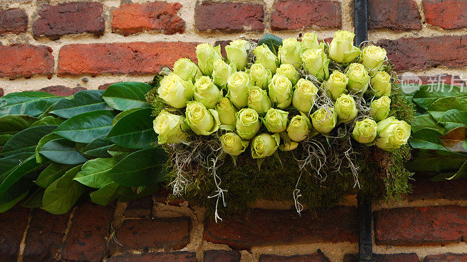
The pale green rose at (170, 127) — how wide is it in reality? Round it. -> 2 in.
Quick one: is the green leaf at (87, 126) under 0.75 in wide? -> No.
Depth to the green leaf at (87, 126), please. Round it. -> 38 in.
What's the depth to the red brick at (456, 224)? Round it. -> 39 in.
